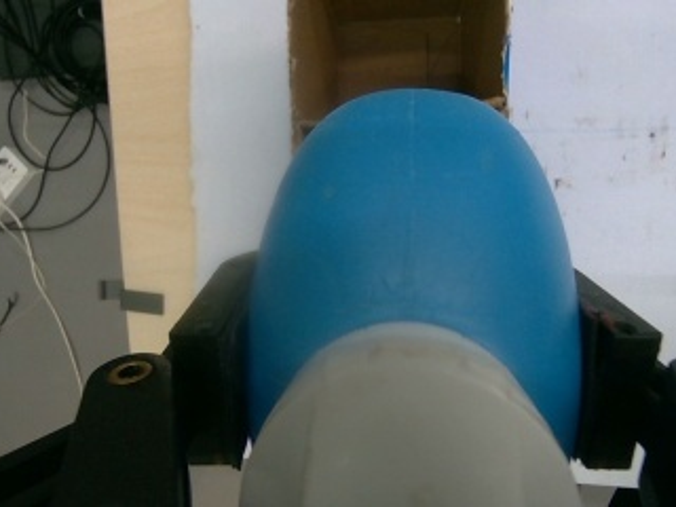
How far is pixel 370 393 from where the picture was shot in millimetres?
58

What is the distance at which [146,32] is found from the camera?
390 millimetres

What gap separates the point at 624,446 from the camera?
0.249 feet

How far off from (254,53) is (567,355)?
362mm

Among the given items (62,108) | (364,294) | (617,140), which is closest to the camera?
(364,294)

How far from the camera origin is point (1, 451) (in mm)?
1297

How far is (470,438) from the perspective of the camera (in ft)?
0.174

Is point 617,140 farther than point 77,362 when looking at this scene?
No

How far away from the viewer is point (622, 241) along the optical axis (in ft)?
1.154

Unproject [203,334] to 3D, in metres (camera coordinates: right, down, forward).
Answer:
(-0.021, 0.013, 0.073)

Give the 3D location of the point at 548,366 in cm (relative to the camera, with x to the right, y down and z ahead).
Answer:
(3.5, 1.9, 7.4)

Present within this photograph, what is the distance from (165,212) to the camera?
1.405 feet

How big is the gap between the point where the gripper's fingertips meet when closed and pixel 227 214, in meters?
0.321

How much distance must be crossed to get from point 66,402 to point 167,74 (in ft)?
3.811

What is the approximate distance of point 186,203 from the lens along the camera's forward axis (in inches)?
16.65

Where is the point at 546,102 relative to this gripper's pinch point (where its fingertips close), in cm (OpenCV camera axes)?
(14.5, -12.1, 22.7)

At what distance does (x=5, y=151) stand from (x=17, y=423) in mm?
736

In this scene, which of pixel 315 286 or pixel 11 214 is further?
pixel 11 214

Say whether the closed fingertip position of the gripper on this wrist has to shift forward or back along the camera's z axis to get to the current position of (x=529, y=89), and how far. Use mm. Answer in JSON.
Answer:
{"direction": "forward", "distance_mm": 227}

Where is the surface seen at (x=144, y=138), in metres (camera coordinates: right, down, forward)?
(-0.174, -0.104, 0.417)

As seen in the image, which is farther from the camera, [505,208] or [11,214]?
[11,214]

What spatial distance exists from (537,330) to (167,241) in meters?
0.408

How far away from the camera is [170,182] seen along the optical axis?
16.59 inches

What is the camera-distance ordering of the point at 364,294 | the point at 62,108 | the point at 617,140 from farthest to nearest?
the point at 62,108, the point at 617,140, the point at 364,294

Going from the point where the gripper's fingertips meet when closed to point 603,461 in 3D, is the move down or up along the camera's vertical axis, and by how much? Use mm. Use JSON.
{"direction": "down", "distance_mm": 28}

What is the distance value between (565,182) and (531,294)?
12.42 inches

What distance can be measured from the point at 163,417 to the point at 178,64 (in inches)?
15.57
